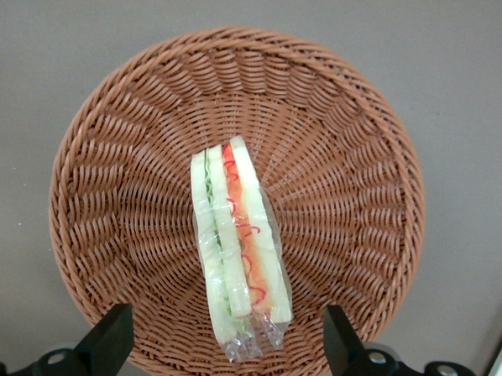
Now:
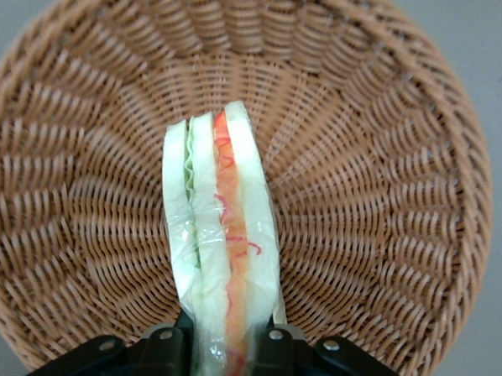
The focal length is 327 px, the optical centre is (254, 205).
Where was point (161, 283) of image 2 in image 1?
[187, 263]
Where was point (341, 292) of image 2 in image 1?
[323, 270]
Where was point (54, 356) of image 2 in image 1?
[107, 312]
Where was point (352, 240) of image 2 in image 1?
[331, 230]
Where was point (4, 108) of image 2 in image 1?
[86, 133]
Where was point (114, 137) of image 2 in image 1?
[155, 152]
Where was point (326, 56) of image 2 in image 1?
[311, 98]
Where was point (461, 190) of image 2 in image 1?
[403, 193]
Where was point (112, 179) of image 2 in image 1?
[152, 183]
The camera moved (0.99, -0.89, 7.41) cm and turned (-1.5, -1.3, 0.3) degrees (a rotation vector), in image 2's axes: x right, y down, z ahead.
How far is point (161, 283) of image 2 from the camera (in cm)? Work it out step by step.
Match in image 1: (187, 263)
Lens distortion: small
Without the rotation = (187, 263) rotated by (1.5, 1.3, -0.3) degrees = (195, 254)
Parallax in x = 195 - 161 = 34 px
Pixels from centre = 195 - 254 = -59 px
Depth = (focal length · move right - pixels from centre · move ahead) / parallax = (327 · 0.99 - (-59) · 7.41) / 34 = (323.73 - (-437.19)) / 34 = 760.92 / 34 = 22.4 cm
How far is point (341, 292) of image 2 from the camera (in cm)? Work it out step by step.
Match in image 1: (323, 270)
Lens distortion: small
Without the rotation = (323, 270) rotated by (1.5, 1.3, -0.3) degrees = (331, 261)
Parallax in y = 261 - 292 = -31 px
Pixels from centre = 261 - 205 = 56 px
Depth = (focal length · move down - pixels from centre · move ahead) / parallax = (327 · (-0.89) - 56 · 7.41) / (-31) = (-291.03 - 414.96) / (-31) = -705.99 / (-31) = 22.8 cm
